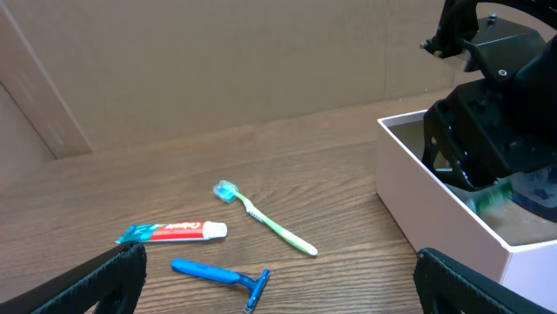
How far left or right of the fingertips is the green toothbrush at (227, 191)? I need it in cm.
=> Left: 7.4 centimetres
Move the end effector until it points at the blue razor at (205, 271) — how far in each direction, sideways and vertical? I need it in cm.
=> Left: 7.5 centimetres, down: 15.8 centimetres
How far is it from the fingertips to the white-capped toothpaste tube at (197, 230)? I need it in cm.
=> 26.5 centimetres
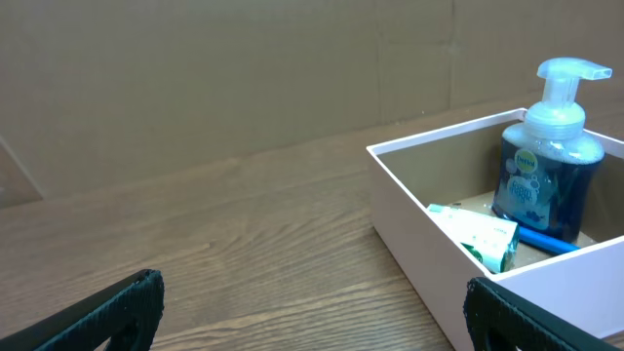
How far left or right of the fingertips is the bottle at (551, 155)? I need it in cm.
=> Right: 20.6 centimetres
